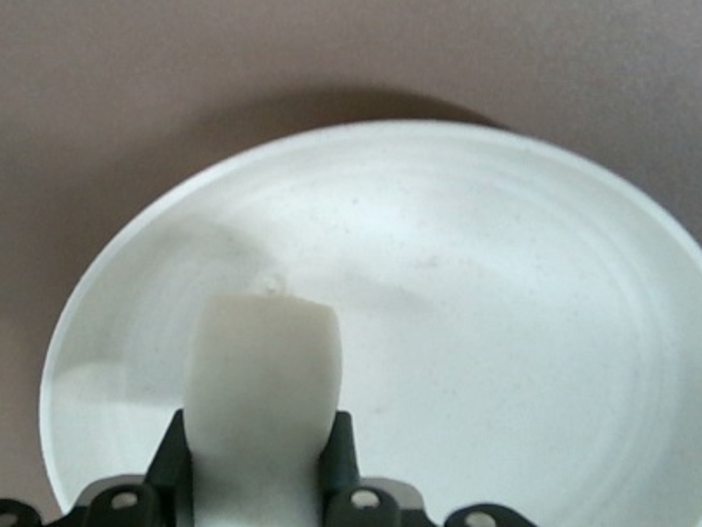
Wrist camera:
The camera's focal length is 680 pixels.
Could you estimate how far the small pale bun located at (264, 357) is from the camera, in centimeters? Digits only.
14.4
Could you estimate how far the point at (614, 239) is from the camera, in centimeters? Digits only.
18.8
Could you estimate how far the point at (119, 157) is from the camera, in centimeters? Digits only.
18.0
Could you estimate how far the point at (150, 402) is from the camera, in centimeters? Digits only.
20.4
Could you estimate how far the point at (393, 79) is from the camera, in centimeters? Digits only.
17.5
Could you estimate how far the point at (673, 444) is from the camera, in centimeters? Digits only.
21.6
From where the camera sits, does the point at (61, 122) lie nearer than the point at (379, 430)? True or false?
true
